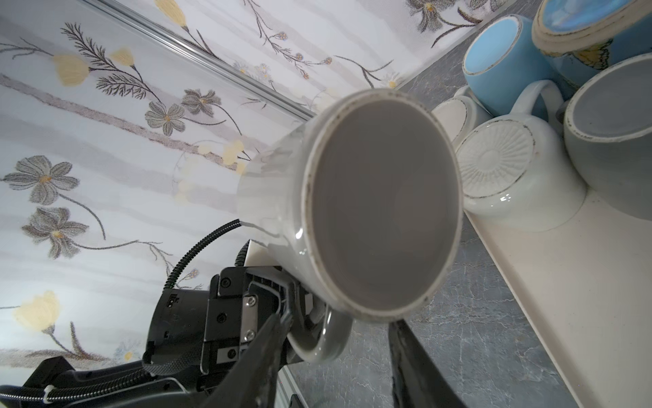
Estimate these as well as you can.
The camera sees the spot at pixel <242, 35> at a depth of 63.4 cm.
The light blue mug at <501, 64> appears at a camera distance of 21.5 cm.
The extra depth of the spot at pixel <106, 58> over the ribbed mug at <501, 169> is 41.2 cm.
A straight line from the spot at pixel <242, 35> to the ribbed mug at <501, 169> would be 70.9 cm long.
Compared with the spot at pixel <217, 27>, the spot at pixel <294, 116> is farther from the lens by 22.0 cm.
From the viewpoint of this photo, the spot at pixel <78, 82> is 57.9 cm away.
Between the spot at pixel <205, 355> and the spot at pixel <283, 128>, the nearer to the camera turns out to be the spot at pixel <205, 355>.
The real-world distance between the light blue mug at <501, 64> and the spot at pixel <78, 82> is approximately 89.1 cm.
